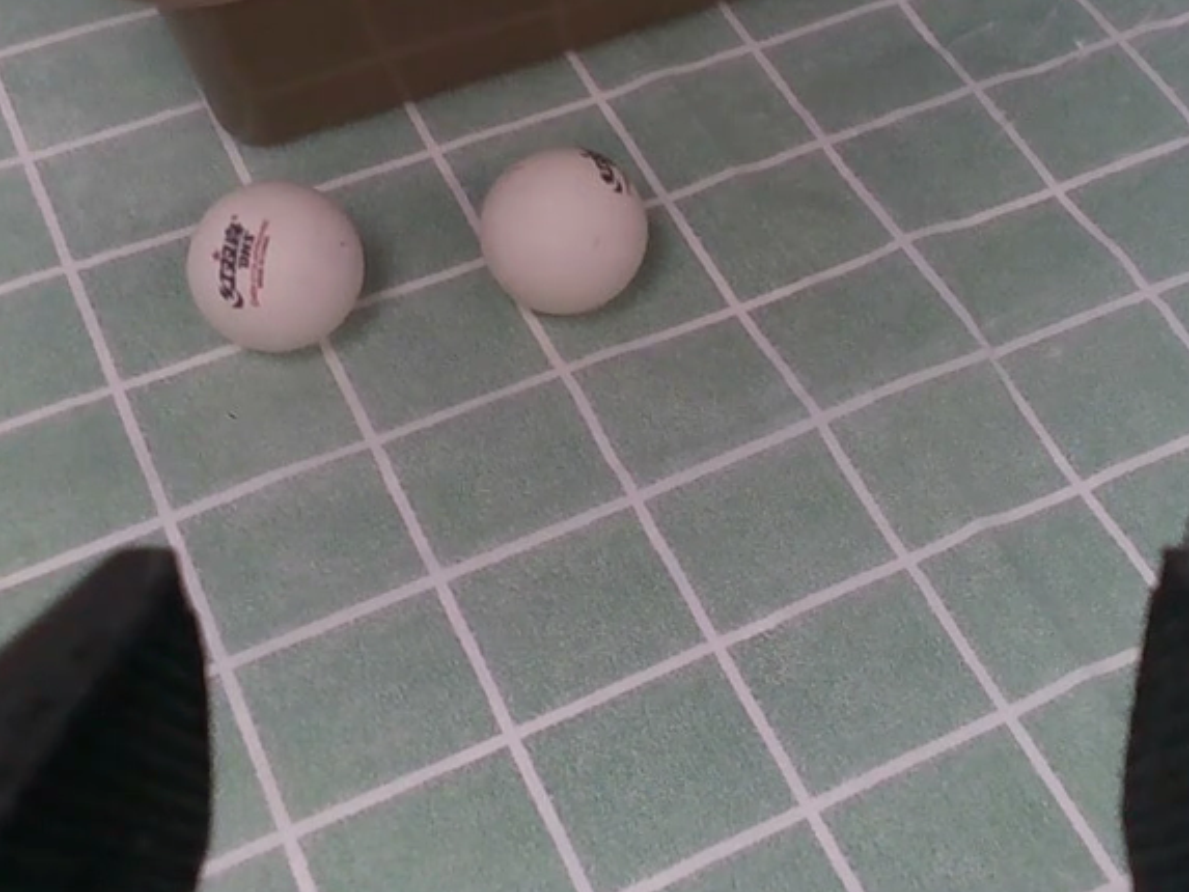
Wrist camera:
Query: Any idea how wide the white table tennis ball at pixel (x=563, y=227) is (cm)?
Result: Roughly 3.8 cm.
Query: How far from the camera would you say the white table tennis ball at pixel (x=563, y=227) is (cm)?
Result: Depth: 42.6 cm.
